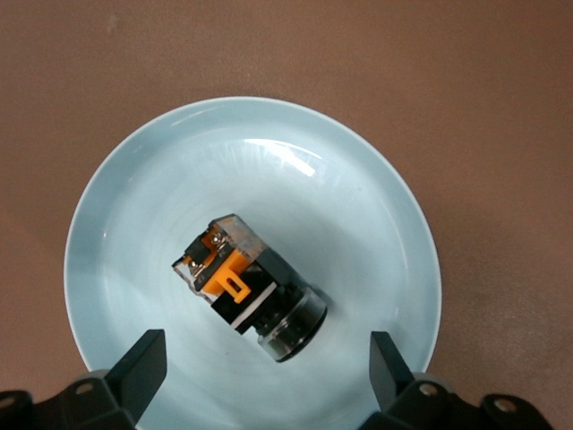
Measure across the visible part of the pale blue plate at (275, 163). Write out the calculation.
Real span: about 18.0 cm
Edge pixels: (65, 263), (437, 263)
Span in pixels = 437 - 65 = 372 px
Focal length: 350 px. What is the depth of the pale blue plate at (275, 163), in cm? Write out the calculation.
Distance = focal length * real span / span in pixels = 350 * 18.0 / 372 = 16.9 cm
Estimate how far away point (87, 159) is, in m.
0.19
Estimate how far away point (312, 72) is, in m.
0.17
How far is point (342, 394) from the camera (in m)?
0.18
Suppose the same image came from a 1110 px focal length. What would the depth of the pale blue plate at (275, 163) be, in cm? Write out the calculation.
Distance = focal length * real span / span in pixels = 1110 * 18.0 / 372 = 53.7 cm
